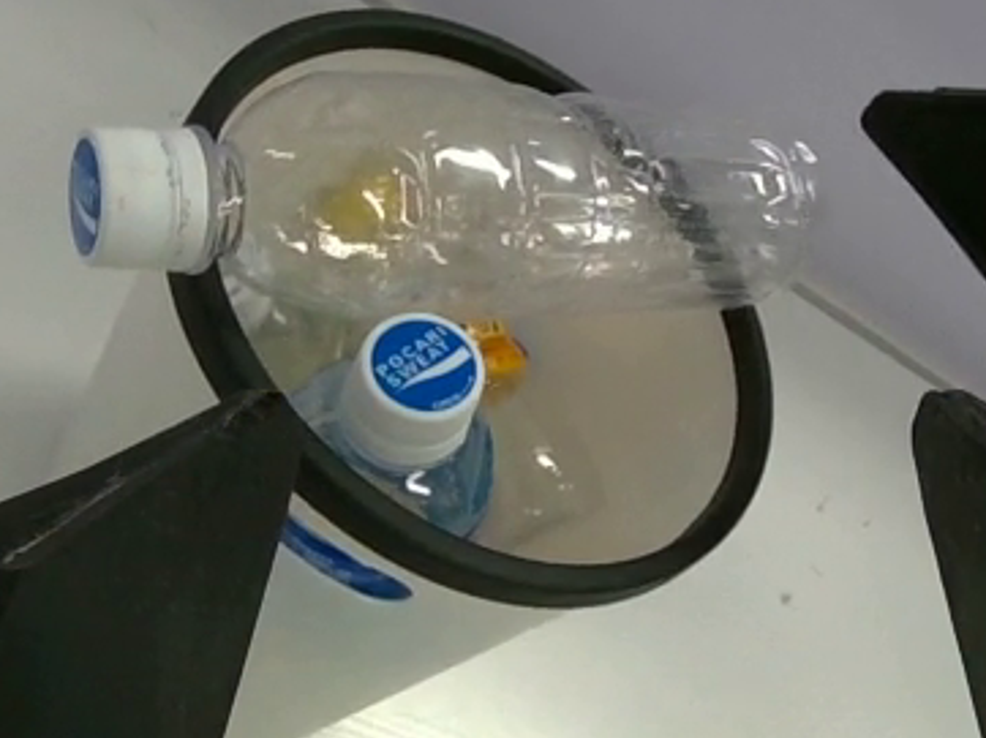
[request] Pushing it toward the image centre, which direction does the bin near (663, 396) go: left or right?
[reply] left
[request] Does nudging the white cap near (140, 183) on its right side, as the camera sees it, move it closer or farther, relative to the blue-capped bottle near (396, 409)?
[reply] farther
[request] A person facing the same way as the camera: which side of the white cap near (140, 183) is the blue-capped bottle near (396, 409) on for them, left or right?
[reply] right
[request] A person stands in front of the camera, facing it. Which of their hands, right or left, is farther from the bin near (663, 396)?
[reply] right
